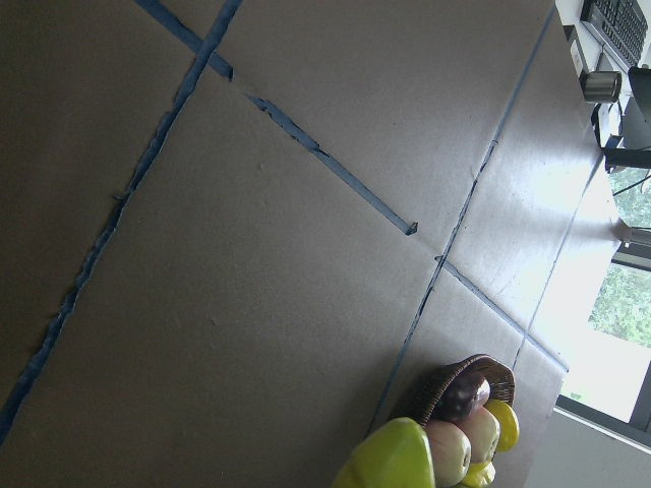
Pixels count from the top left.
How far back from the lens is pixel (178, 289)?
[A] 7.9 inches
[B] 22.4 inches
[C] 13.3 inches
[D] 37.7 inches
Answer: [C]
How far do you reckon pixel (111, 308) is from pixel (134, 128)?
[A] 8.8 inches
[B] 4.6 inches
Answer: [B]
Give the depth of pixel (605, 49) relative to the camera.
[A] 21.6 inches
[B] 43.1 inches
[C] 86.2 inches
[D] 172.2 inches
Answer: [B]
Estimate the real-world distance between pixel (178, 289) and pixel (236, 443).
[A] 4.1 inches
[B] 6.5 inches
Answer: [B]
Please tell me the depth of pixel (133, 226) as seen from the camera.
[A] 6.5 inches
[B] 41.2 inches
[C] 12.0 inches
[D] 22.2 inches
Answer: [C]
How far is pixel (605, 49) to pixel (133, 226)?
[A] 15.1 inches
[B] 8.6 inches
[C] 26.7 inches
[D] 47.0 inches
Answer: [D]
